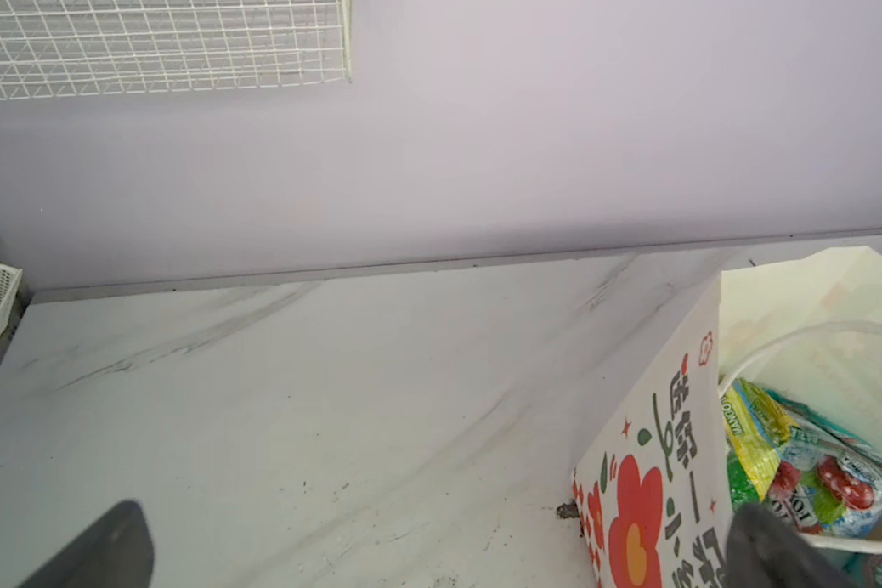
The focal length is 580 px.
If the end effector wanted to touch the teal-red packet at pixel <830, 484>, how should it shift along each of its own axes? Right by 22.9 centimetres / down by 19.7 centimetres / forward by 16.9 centimetres
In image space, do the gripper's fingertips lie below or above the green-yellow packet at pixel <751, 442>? Below
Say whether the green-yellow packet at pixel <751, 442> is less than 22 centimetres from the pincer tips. No
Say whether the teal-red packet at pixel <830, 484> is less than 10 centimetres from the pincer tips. No
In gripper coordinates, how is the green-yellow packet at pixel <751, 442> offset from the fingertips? Right by 17.8 centimetres / down by 16.9 centimetres / forward by 17.4 centimetres
